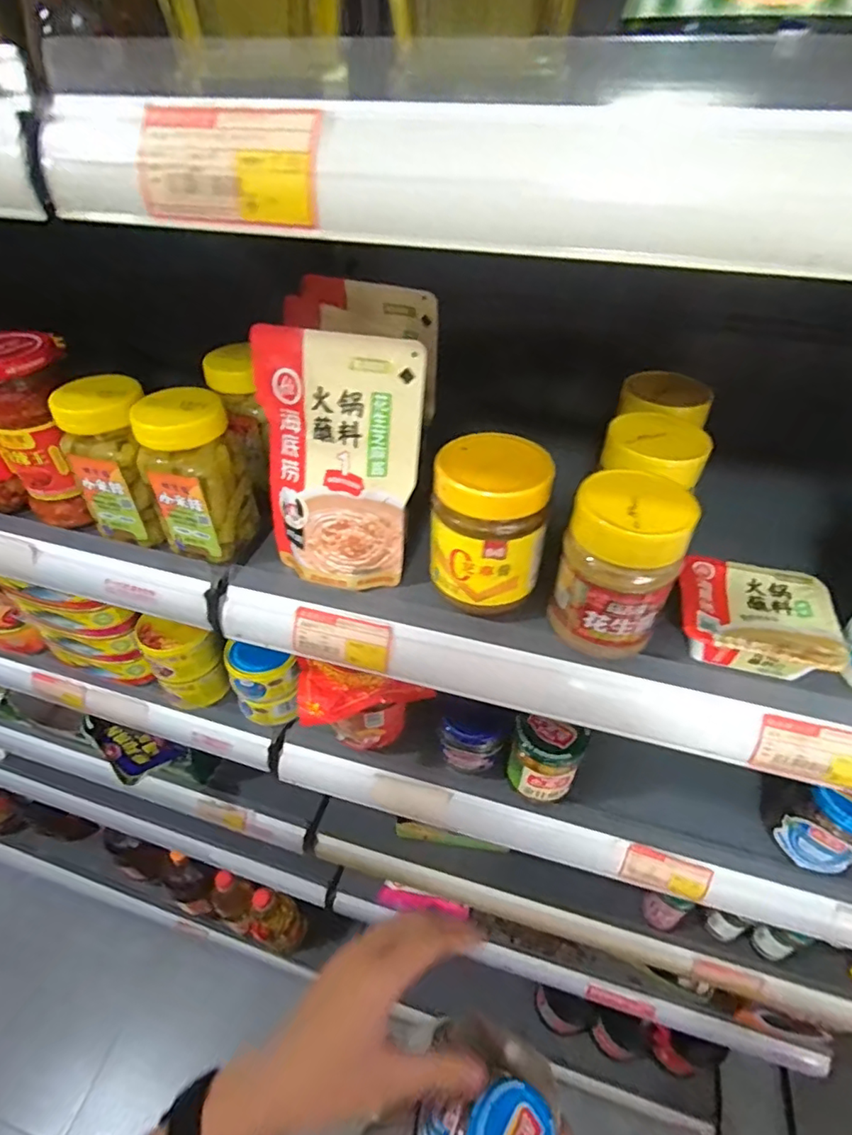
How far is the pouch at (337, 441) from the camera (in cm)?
37.3
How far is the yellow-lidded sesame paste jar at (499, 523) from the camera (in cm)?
36.4
